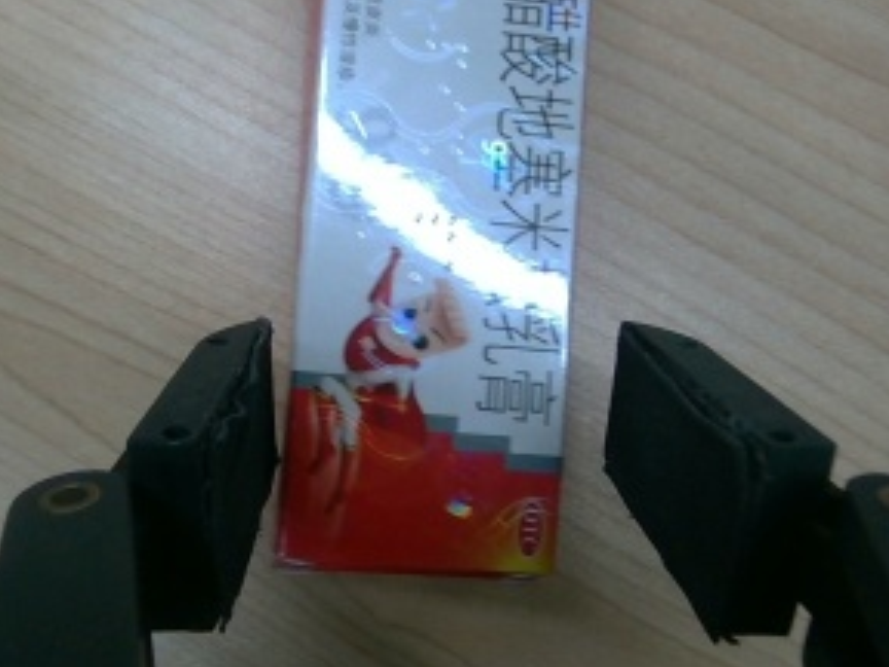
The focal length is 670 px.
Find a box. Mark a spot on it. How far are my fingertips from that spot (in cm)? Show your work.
Where the fingertips would meet: at (437, 366), depth ≈ 11.2 cm
Box: at (442, 267), depth ≈ 11.1 cm
Ahead = object depth - fingertip depth = 11.1 - 11.2 = -0.1 cm
Right of the fingertips ≈ 0.1 cm
Down from the fingertips ≈ -1.6 cm
Total distance = sqrt(ahead^2 + right^2 + down^2) = sqrt((-0.1)^2 + 0.1^2 + (-1.6)^2) = 1.6 cm
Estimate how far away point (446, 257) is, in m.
0.111
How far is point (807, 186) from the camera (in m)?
0.126
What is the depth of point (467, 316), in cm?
11.1
